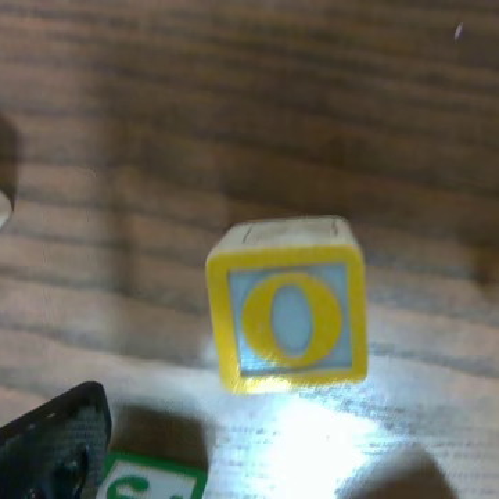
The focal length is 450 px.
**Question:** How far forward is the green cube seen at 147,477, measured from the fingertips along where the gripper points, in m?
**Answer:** About 0.013 meters, forward only.

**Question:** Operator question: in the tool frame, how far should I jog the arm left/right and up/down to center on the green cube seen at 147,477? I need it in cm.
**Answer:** Go 4.4 centimeters to the left and 3.9 centimeters down.

